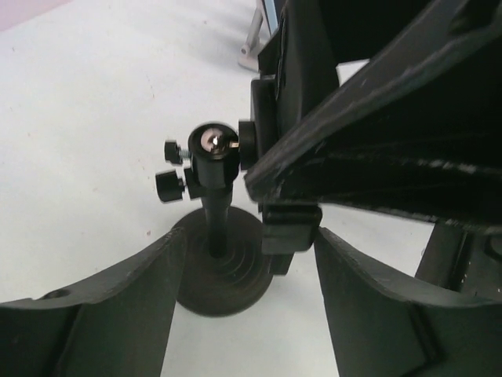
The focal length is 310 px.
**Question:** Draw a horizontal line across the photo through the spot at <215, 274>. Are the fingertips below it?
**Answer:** no

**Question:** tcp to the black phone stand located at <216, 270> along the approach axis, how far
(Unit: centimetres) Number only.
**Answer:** 4.4

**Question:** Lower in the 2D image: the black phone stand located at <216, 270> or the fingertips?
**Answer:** the black phone stand located at <216, 270>

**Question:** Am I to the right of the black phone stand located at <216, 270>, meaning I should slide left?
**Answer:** yes

